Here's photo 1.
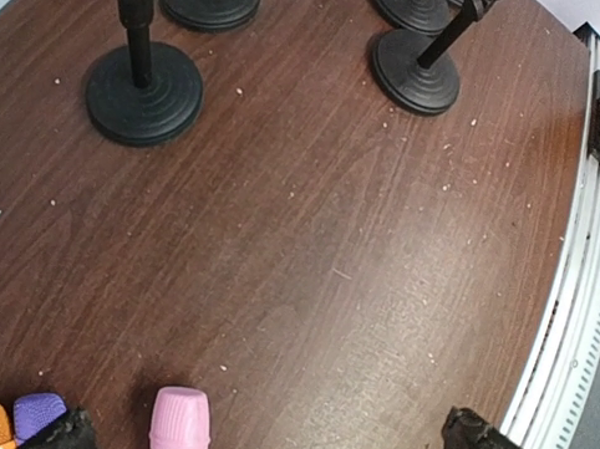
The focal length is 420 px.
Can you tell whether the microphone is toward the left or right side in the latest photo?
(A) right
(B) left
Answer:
B
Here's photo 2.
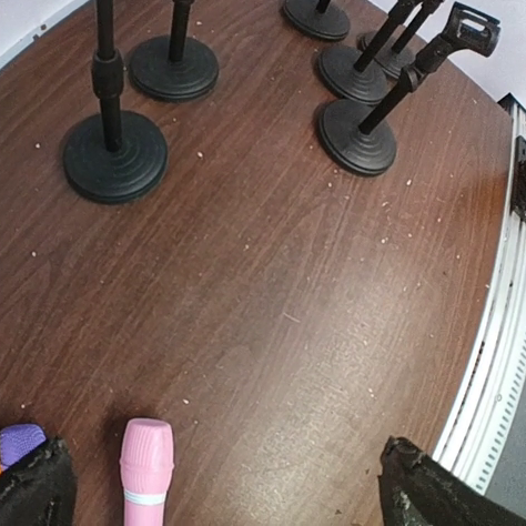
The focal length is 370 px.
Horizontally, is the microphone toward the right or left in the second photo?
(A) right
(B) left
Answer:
B
